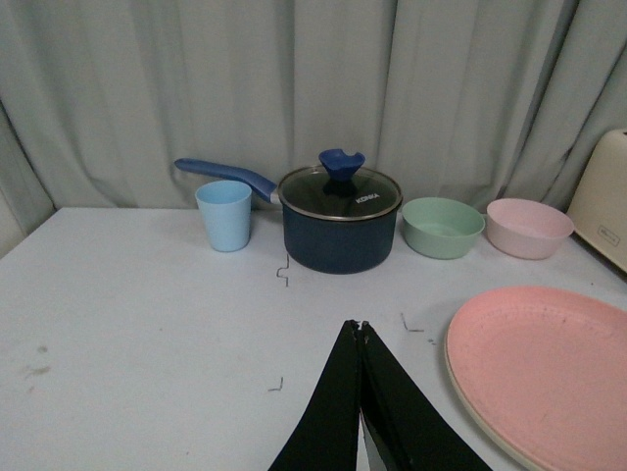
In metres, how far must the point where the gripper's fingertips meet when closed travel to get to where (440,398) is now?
0.309

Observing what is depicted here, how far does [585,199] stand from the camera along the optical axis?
0.586 metres

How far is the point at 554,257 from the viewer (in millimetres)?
570

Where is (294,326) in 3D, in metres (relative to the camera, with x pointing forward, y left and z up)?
(0.445, 0.022, -0.096)

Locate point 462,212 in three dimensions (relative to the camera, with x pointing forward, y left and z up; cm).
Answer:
(60.3, -23.1, 4.4)

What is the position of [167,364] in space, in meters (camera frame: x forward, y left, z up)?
(0.397, 0.149, -0.125)

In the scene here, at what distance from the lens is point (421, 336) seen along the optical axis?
0.433 metres

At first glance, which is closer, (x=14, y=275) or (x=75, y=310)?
(x=75, y=310)

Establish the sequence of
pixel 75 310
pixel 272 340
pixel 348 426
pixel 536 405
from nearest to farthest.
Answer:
pixel 348 426 < pixel 536 405 < pixel 272 340 < pixel 75 310

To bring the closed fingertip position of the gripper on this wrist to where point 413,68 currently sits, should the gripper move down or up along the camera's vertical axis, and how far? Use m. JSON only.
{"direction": "up", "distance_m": 0.245}

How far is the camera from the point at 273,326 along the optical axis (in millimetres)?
444

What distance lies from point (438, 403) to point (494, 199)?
396 mm

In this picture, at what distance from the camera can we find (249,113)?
0.548 m

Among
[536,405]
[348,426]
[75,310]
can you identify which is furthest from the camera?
[75,310]

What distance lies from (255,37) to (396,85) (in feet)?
0.629

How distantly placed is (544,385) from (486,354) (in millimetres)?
56

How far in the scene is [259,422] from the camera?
34.3cm

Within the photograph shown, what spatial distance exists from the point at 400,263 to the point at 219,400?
0.305 meters

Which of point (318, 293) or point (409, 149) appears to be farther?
point (409, 149)

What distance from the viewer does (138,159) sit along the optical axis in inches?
23.06

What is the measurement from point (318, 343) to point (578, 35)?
501mm

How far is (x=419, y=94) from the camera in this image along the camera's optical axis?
1.727 feet

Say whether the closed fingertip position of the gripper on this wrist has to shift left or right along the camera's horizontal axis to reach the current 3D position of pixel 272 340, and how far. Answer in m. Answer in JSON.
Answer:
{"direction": "left", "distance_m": 0.053}

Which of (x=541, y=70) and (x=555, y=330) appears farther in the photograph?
(x=541, y=70)

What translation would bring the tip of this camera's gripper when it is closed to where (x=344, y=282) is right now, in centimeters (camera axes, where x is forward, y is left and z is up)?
(41.3, -3.2, -3.2)

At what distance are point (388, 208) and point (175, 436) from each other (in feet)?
1.111

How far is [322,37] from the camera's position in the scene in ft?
1.594
